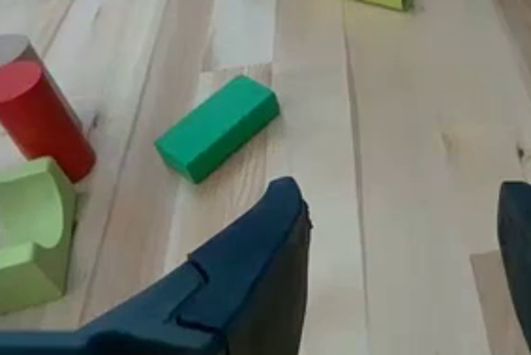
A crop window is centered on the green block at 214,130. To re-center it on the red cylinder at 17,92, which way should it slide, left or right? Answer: left
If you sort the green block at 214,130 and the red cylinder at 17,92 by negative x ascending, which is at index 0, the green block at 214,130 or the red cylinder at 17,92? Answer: the green block
